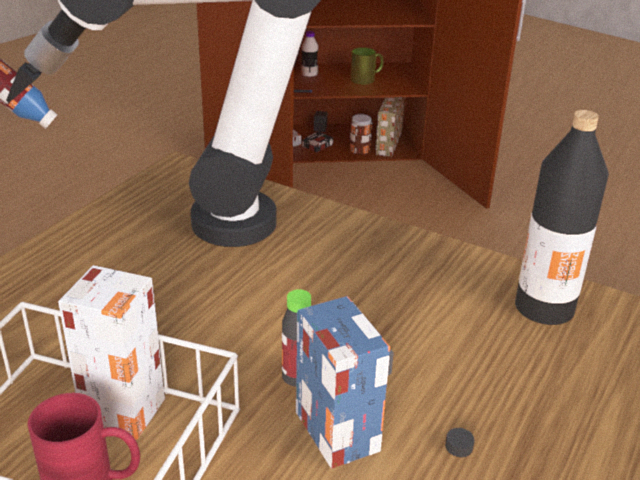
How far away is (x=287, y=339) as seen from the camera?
1.036 meters

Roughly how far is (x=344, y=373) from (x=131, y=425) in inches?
10.95

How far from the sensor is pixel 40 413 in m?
0.880

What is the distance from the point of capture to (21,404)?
1035 mm

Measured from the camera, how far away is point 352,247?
4.433 ft

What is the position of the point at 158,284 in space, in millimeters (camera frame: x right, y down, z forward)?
(-246, 68, 1253)

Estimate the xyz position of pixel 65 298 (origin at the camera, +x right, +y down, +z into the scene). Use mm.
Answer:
(-280, 64, 907)

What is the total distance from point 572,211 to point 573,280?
4.60 inches

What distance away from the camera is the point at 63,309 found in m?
0.908

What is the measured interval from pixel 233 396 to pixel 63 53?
0.593m

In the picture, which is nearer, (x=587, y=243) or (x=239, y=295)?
(x=587, y=243)

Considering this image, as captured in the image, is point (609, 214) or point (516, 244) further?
point (609, 214)

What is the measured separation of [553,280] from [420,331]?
199 mm

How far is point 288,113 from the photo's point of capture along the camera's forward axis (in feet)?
8.284

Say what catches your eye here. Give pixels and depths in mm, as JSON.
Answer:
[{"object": "cap", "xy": [459, 442], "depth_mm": 978}]

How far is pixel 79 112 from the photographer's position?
10.603 ft

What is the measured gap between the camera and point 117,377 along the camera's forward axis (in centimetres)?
94.0

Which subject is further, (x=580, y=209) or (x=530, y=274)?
(x=530, y=274)
